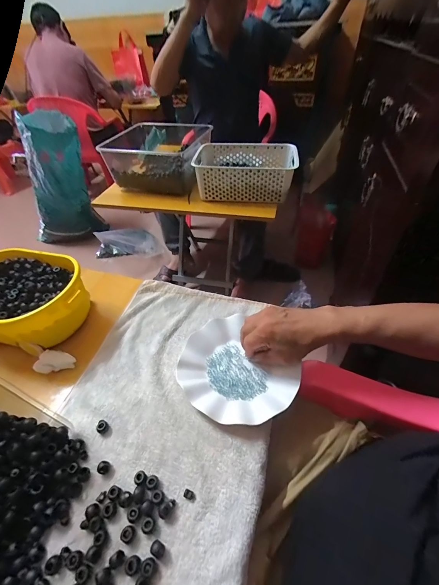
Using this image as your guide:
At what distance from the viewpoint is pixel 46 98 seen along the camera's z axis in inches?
59.83

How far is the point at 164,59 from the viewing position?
48.55 inches

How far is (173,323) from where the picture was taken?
507mm

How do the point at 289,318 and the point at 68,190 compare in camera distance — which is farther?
the point at 68,190

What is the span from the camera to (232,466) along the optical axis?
1.124ft

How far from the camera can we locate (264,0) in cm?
134.3

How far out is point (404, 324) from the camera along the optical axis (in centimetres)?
36.6

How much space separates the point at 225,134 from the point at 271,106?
0.906ft

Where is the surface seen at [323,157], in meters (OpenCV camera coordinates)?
(0.511, -0.663, 1.330)

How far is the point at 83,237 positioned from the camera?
63.98 inches

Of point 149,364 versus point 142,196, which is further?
point 142,196

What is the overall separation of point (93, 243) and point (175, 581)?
162.4 cm

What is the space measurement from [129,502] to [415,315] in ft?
1.42

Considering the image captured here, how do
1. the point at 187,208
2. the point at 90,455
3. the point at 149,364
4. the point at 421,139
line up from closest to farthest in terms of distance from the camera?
the point at 90,455 → the point at 149,364 → the point at 421,139 → the point at 187,208

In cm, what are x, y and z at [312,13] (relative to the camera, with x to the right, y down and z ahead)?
(42.6, -126.7, 123.4)

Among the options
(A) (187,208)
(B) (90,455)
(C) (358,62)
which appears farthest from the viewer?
(C) (358,62)

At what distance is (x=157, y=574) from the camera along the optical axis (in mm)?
279

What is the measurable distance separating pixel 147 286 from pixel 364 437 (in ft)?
1.55

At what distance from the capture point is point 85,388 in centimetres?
42.4

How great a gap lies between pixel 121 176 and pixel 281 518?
0.94 m

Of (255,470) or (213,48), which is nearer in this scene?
(255,470)

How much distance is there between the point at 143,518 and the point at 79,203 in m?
1.53

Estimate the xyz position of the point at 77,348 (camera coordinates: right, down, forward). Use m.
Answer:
(-0.257, 0.102, 0.498)
